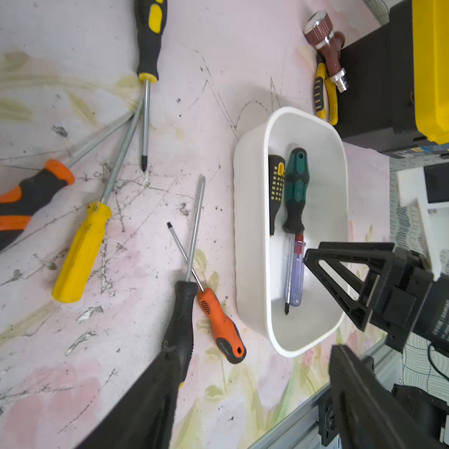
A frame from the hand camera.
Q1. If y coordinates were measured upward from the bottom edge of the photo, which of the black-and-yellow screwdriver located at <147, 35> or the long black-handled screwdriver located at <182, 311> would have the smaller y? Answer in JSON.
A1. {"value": "the long black-handled screwdriver"}

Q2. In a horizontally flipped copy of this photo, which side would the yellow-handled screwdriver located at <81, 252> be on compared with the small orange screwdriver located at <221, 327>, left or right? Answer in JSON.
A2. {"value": "right"}

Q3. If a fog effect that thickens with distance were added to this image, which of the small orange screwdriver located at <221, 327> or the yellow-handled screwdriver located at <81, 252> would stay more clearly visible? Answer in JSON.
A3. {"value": "the yellow-handled screwdriver"}

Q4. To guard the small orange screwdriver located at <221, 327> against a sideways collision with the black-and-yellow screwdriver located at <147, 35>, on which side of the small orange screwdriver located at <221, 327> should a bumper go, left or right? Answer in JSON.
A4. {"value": "left"}

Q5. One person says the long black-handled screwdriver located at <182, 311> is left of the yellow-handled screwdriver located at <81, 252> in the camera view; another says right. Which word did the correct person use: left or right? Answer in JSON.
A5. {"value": "right"}

